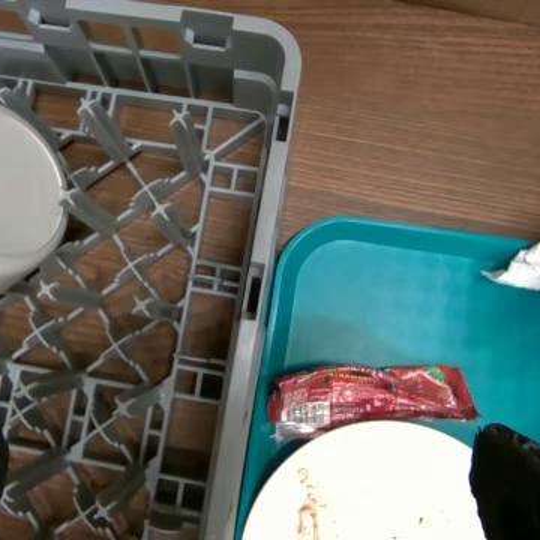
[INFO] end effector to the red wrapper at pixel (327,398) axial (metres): 0.17
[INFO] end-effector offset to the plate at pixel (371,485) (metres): right by 0.08, down by 0.19 and forward by 0.15
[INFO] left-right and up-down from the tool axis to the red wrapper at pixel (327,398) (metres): right by 0.06 and down by 0.14
